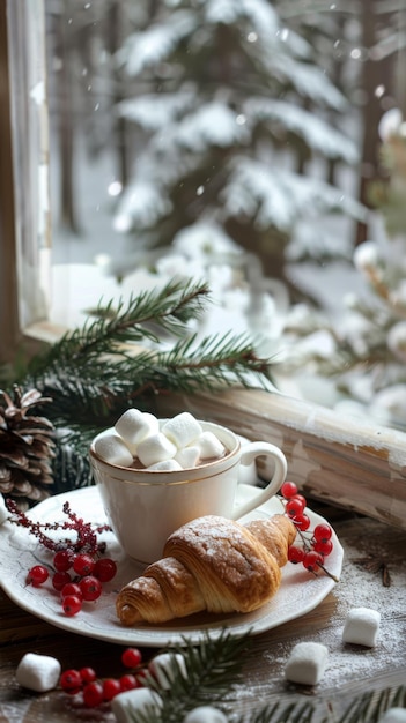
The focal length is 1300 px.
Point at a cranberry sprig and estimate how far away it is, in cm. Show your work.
Position in the image: (69, 558)
Opposite edges: (12, 500), (96, 598)
Apparent size = √((96 − 12)² + (598 − 500)²) = 129 px
True size ≈ 8.2 cm
Distance = focal length × true size / apparent size = 1300 × 8.2 / 129 = 82.6 cm
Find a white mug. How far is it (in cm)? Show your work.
Position in the image: (179, 493)
Opposite edges: (108, 514), (286, 461)
Apparent size = √((286 − 108)² + (514 − 461)²) = 186 px
True size ≈ 11.8 cm
Distance = focal length × true size / apparent size = 1300 × 11.8 / 186 = 82.5 cm
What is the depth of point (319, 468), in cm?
96.4
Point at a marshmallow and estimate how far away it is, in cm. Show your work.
Position in the image: (38, 672)
Opposite edges: (16, 670), (59, 675)
Apparent size = √((59 − 16)² + (675 − 670)²) = 43 px
True size ≈ 2.4 cm
Distance = focal length × true size / apparent size = 1300 × 2.4 / 43 = 72.6 cm
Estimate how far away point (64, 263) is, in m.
1.223
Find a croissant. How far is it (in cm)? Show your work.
Position in the image: (211, 571)
Opposite edges: (116, 608), (294, 536)
Apparent size = √((294 − 116)² + (608 − 536)²) = 192 px
True size ≈ 11.4 cm
Distance = focal length × true size / apparent size = 1300 × 11.4 / 192 = 77.2 cm
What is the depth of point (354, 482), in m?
0.938
